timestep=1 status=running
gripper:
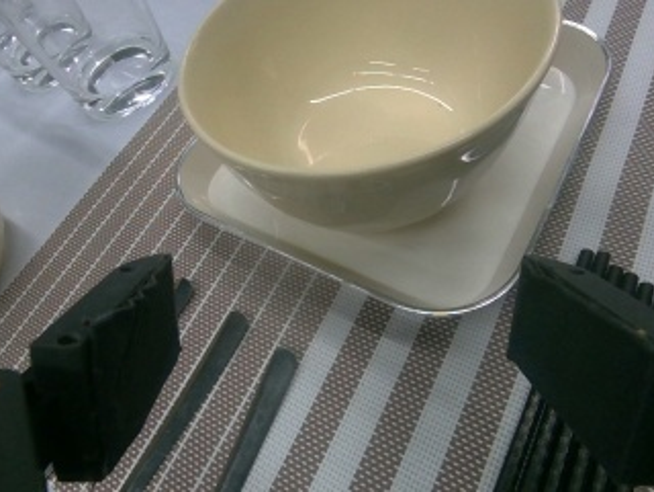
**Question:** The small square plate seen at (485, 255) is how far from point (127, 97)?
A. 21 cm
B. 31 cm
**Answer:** A

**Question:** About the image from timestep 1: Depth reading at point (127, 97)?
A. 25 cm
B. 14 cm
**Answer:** A

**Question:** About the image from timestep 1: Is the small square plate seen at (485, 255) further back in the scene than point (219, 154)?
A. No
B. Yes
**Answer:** B

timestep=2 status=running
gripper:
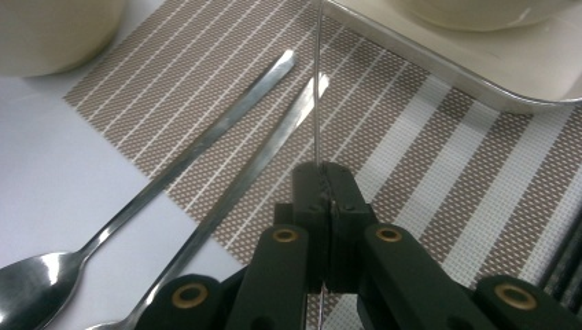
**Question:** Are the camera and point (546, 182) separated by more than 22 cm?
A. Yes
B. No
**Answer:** B

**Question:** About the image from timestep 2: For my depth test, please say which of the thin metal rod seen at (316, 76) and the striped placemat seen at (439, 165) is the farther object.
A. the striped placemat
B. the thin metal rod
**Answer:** B

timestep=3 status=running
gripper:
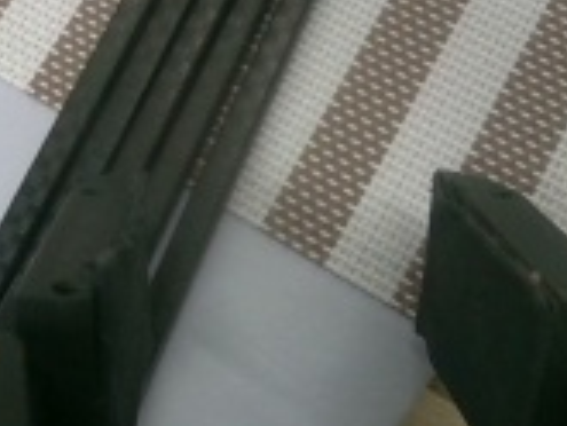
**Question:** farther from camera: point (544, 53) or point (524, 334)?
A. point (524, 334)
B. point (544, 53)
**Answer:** B

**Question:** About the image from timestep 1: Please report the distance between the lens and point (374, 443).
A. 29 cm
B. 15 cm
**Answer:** B

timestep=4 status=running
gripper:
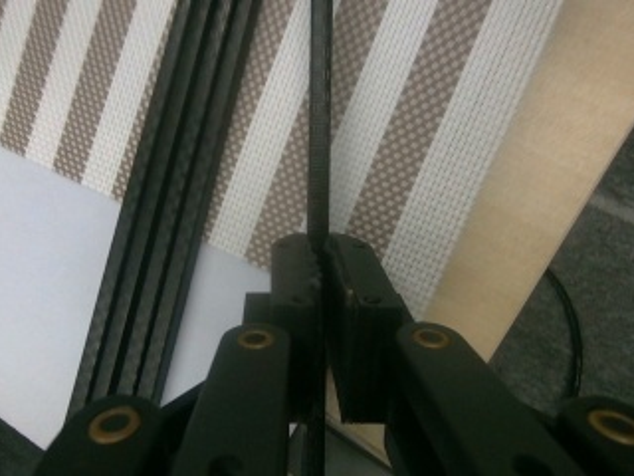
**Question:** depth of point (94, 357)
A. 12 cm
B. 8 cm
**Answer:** A

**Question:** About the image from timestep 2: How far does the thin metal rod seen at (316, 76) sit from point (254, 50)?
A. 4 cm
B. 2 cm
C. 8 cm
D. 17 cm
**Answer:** A

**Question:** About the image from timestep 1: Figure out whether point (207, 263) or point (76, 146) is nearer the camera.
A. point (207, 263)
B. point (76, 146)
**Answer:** A

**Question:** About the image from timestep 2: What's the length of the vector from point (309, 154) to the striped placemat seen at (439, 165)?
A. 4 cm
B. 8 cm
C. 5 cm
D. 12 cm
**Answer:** C

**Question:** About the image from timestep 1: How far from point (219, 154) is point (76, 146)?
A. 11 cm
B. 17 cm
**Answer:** B

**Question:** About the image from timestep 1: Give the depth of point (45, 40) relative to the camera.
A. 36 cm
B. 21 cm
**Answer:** B

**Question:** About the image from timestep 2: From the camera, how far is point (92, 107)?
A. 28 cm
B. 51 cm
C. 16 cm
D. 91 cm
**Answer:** C

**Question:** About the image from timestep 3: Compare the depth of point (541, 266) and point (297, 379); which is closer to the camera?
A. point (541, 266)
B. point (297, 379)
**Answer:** A

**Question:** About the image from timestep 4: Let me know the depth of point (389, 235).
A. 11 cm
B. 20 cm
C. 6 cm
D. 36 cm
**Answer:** A

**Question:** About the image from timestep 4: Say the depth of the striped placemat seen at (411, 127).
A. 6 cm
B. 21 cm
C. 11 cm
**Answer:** C

